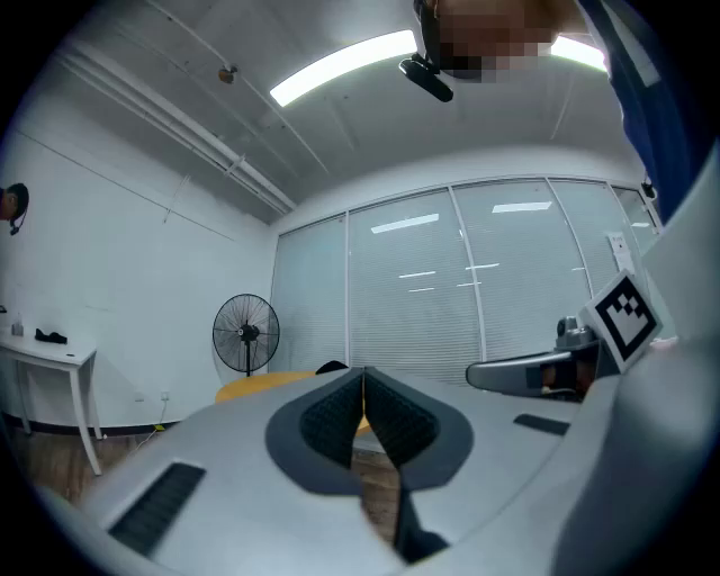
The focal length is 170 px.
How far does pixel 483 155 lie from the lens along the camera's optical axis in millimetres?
1315

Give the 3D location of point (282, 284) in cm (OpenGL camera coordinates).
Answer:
(-94.5, 2.6, -190.8)

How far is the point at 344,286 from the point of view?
157.6 centimetres

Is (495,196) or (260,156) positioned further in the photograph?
(260,156)

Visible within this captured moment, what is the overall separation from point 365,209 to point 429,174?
0.770 metres

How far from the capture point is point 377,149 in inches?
74.21

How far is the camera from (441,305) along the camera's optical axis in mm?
1205

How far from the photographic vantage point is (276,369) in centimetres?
165.7

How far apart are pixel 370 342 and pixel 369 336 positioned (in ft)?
0.155

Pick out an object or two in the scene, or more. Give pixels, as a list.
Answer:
- white desk [51,358]

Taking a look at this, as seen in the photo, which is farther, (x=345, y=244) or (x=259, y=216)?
(x=259, y=216)

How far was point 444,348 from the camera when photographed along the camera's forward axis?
1.121 metres

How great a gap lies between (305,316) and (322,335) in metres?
0.287

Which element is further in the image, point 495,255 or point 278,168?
point 278,168

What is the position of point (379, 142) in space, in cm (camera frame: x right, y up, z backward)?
(23.7, 197.5, -190.6)

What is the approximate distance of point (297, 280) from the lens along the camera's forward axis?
1.829 metres

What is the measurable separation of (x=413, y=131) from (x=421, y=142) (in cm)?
32.5

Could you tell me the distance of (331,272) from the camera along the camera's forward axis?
1.673m
